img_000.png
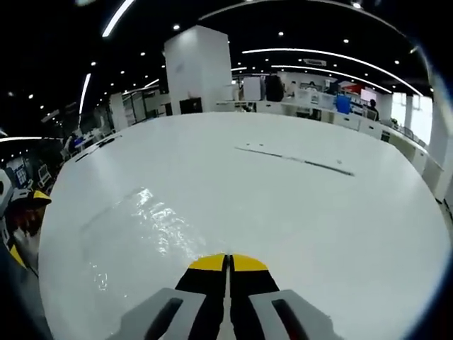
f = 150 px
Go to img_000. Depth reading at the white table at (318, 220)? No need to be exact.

17 cm.

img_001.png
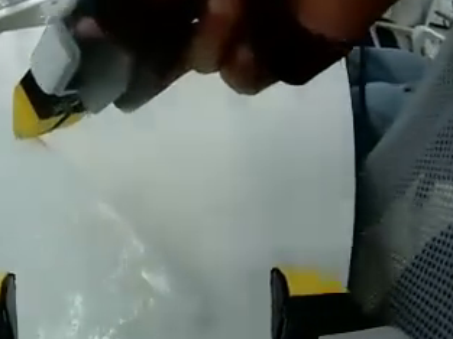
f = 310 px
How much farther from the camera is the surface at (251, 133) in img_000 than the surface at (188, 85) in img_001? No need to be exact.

13 cm.

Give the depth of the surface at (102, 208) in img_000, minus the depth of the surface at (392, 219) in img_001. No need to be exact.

4 cm.

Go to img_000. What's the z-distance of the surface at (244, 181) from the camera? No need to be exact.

26 cm.

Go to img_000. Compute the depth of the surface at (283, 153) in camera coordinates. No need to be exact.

34 cm.

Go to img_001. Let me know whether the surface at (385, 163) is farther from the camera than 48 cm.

No.

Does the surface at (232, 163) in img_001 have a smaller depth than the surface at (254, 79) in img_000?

Yes.

